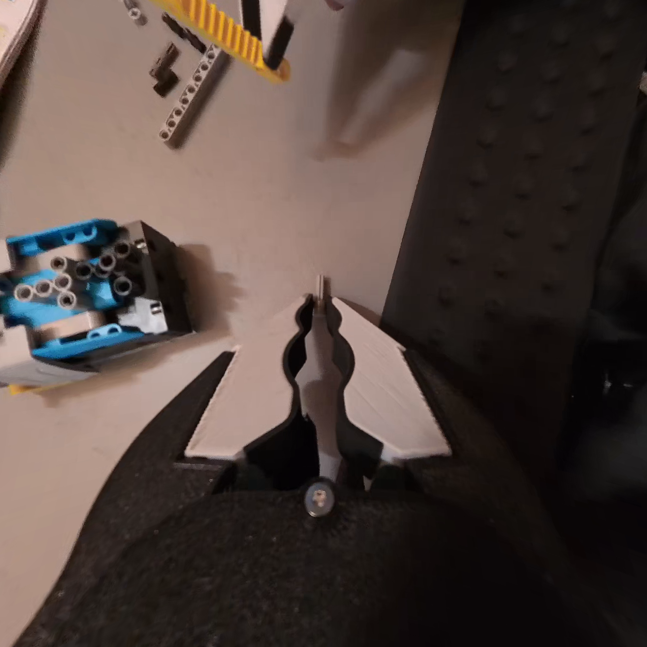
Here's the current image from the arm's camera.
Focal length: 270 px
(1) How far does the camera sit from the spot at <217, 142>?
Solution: 16.7 cm
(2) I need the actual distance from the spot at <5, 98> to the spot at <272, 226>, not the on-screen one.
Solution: 18.9 cm
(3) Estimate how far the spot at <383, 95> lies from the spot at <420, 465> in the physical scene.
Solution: 20.1 cm
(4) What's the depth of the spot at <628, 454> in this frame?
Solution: 11.5 cm
